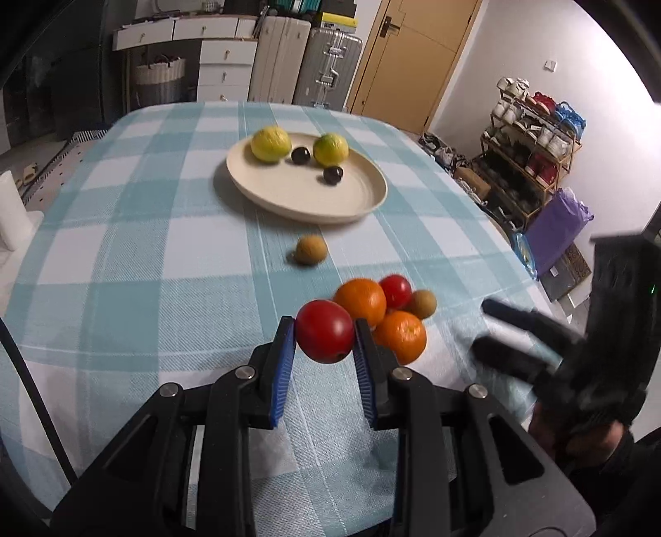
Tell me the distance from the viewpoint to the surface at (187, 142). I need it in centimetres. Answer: 30.7 cm.
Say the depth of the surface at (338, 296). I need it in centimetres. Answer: 17.6 cm.
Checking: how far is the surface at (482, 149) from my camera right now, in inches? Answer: 59.7 in.
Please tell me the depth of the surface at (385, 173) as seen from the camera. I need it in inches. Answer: 15.0 in.
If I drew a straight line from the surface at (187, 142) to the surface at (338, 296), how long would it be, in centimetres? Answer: 32.0 cm.
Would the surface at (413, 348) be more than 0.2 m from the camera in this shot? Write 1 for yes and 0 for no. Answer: 0
